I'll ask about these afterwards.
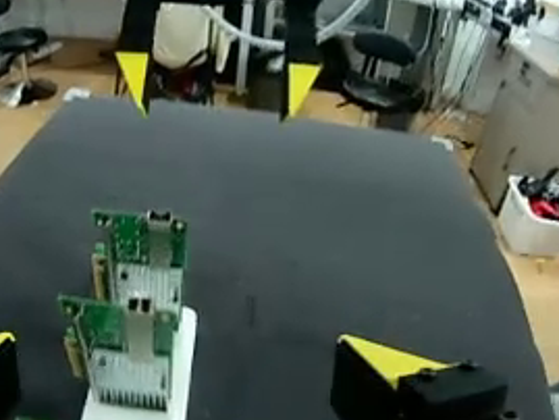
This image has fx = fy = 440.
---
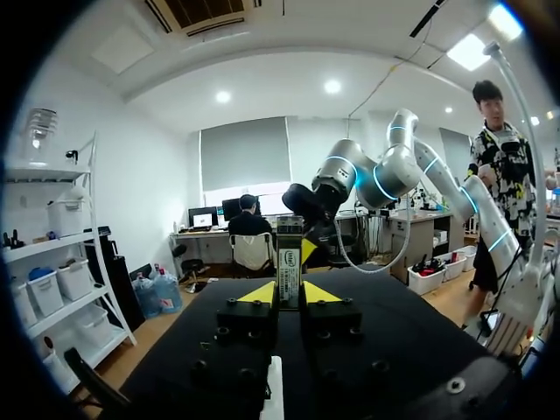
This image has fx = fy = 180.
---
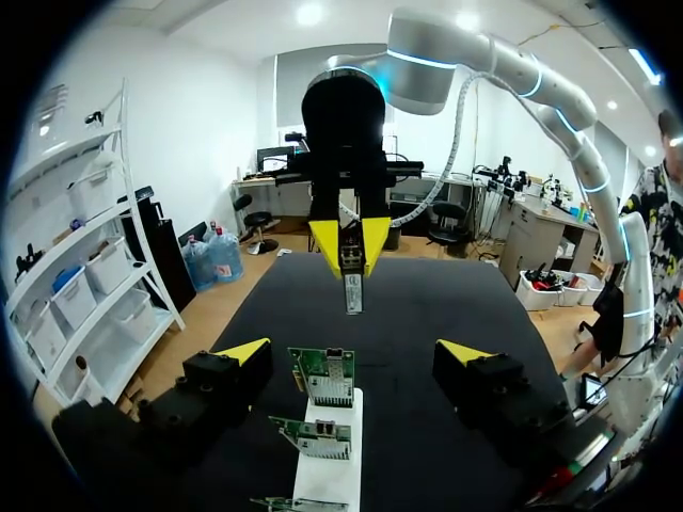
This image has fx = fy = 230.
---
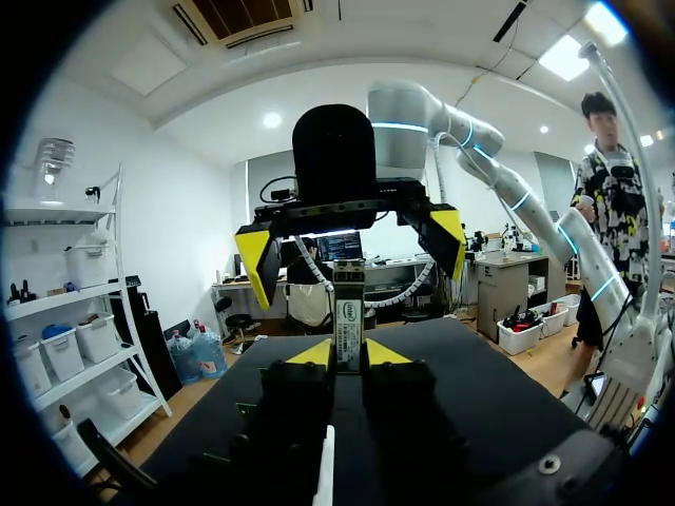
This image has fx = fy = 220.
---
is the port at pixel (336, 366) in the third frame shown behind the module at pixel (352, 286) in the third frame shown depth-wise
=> yes
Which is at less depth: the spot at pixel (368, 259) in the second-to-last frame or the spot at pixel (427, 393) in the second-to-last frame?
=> the spot at pixel (368, 259) in the second-to-last frame
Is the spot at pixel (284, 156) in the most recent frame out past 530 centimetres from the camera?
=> no
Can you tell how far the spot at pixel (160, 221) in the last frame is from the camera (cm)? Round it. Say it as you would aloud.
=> one hundred sixty-six centimetres
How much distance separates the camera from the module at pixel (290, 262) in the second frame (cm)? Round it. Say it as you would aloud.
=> eleven centimetres
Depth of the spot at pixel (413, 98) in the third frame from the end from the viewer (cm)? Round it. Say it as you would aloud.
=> one hundred ninety-four centimetres
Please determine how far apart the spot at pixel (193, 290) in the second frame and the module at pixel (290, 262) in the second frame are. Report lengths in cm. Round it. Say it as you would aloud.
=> two hundred forty-seven centimetres
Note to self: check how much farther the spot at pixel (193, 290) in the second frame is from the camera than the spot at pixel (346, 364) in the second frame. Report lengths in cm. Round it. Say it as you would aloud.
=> one hundred ninety-eight centimetres
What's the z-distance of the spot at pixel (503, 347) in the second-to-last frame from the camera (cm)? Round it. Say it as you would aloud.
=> thirty-five centimetres
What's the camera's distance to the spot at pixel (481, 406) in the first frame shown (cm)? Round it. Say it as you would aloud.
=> eight centimetres
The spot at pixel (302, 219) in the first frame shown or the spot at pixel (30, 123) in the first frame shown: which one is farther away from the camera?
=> the spot at pixel (30, 123) in the first frame shown
